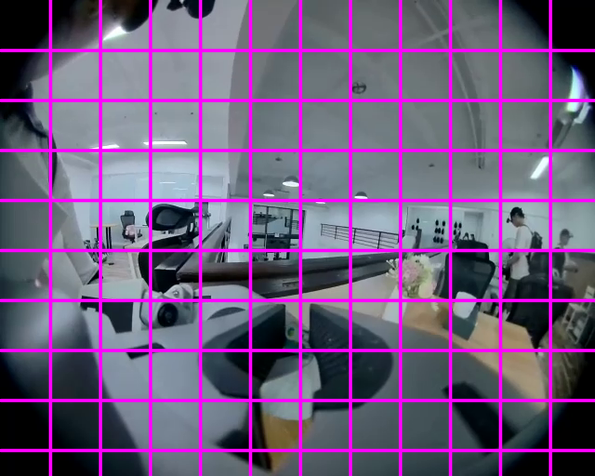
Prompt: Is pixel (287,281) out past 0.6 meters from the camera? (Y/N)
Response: N

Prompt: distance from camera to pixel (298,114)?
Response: Roughly 2.61 meters from the viewpoint.

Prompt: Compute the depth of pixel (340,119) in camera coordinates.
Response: Depth: 2.60 meters.

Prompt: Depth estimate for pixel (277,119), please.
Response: Its depth is about 2.79 meters.

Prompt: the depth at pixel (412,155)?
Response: Roughly 3.24 meters.

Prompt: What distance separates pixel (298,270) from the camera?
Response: Roughly 0.38 meters from the viewpoint.

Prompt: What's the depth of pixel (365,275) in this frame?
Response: Looks like 0.40 meters.

